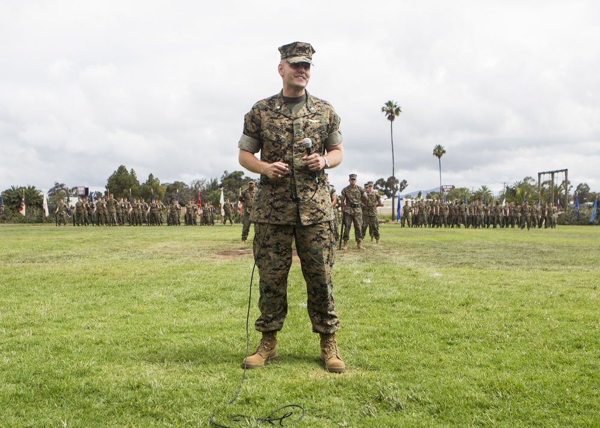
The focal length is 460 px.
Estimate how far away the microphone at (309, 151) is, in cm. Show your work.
Opposite edges: (301, 141), (318, 182)
Actual span across the line of sight ≈ 34.8 cm
Apparent span = √((318 − 301)² + (182 − 141)²) = 44 px
Distance = focal length × actual span ÷ apparent span = 460 × 34.8 ÷ 44 = 363.8 cm
